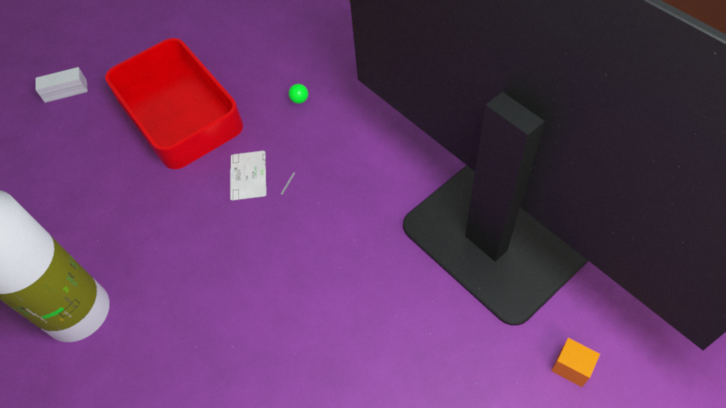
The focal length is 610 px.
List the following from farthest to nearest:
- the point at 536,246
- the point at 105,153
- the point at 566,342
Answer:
1. the point at 105,153
2. the point at 536,246
3. the point at 566,342

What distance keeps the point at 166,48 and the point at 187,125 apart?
0.509 feet

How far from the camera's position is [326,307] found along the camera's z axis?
2.665 ft

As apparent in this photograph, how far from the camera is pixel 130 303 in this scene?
0.833 metres

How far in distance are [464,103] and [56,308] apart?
54.1cm

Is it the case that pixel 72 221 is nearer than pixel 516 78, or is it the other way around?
pixel 516 78

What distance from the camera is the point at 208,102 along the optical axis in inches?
40.15

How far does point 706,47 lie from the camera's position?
1.384 ft

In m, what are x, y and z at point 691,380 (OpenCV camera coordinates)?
(0.393, 0.211, 0.732)

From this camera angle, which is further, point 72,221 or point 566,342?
point 72,221

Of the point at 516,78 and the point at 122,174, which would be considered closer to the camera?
the point at 516,78

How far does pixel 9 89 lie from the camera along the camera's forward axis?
107.0cm

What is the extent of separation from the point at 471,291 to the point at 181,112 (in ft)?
1.833

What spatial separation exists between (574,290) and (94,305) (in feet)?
2.053

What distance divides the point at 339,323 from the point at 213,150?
14.11 inches

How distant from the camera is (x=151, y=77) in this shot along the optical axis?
1060 mm

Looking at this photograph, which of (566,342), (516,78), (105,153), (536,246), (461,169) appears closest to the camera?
(516,78)

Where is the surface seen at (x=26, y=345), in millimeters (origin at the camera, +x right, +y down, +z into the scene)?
(-446, 187, 810)

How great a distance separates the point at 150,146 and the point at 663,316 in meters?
0.767

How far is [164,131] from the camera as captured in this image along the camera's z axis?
992 millimetres

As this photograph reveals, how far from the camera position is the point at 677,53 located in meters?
0.442

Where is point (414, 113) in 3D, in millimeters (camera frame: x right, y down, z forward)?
(67, -118, 801)

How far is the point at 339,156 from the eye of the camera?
946 mm
